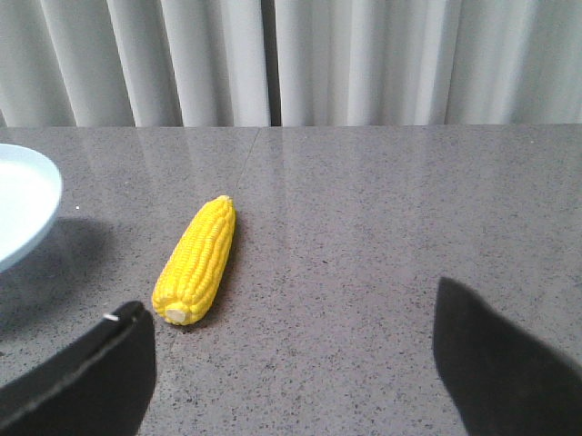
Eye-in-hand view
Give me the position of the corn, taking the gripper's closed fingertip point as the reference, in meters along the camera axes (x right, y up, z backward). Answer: (-0.086, -0.033, -0.252)
